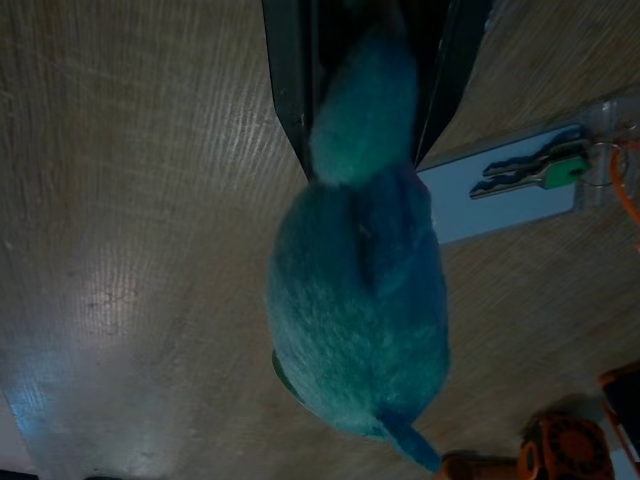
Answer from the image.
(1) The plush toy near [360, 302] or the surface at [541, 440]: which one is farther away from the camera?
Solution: the surface at [541, 440]
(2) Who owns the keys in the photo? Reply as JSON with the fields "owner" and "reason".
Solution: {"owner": null, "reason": "The photo doesn't show who the keys belong to, so I can't tell."}
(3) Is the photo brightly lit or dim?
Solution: Dim
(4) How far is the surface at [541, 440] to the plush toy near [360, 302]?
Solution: about 0.429 m
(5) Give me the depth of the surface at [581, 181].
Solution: about 0.181 m
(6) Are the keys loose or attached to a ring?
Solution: Attached to a ring
